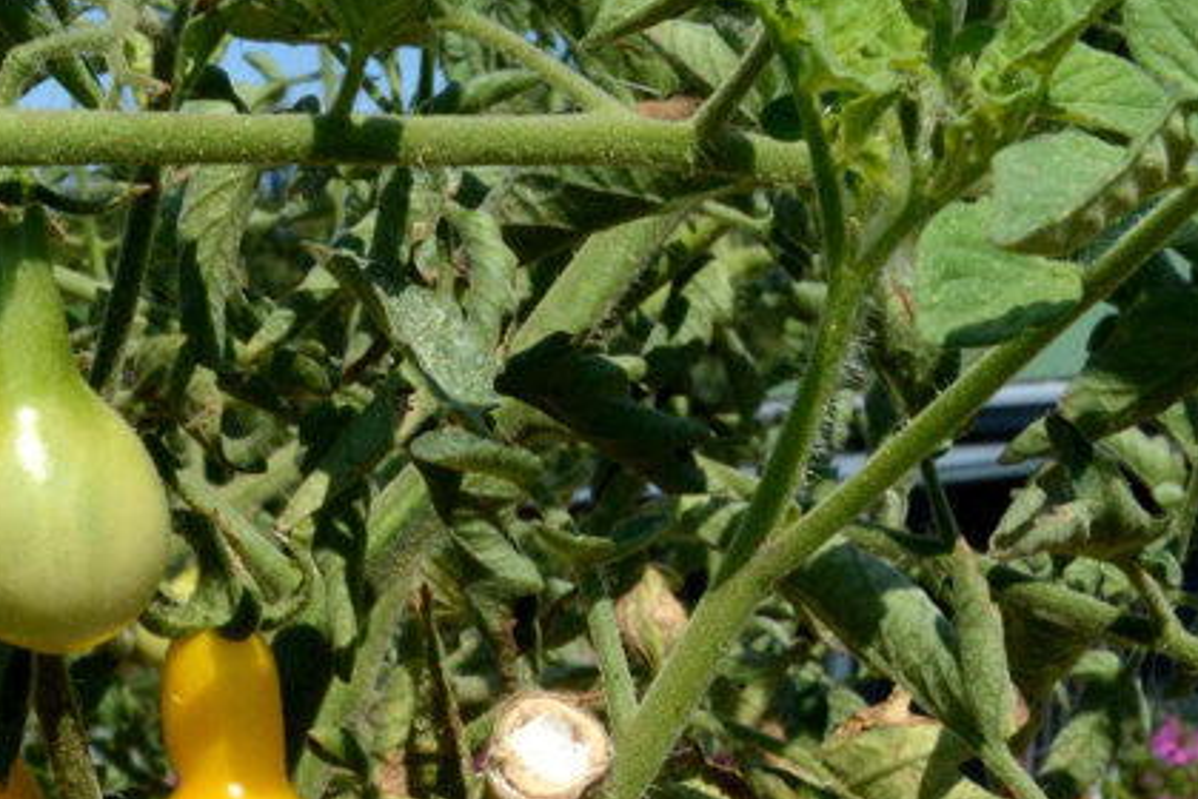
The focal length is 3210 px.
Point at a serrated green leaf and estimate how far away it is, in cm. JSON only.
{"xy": [212, 252], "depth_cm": 36.0}
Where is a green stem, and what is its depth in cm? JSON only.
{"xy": [318, 141], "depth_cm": 31.4}
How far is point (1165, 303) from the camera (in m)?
0.343
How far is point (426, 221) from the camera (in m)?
0.372
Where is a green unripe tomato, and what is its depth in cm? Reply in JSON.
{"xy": [38, 472], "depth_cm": 32.9}
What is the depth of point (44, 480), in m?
0.329
